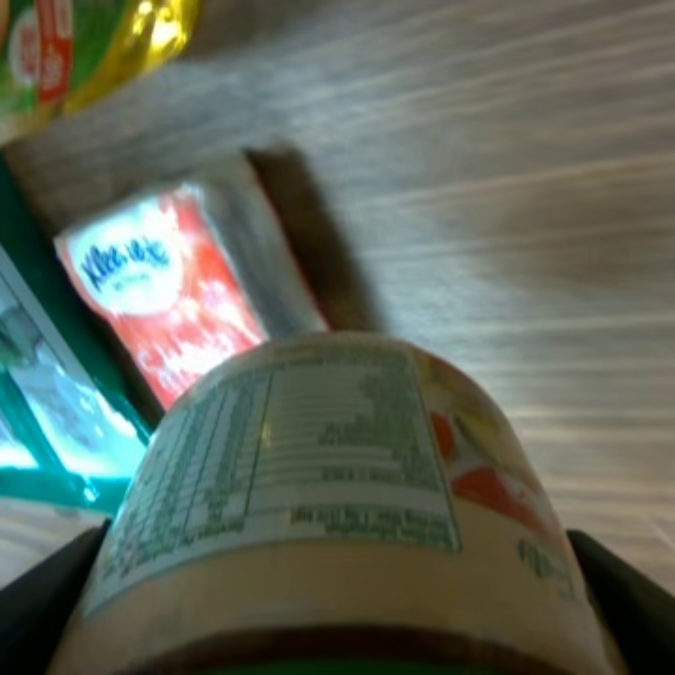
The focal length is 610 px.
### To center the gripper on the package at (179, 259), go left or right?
left

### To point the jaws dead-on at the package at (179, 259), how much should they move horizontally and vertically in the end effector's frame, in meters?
0.036 m to the left, 0.030 m up

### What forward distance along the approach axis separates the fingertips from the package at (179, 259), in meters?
0.061 m

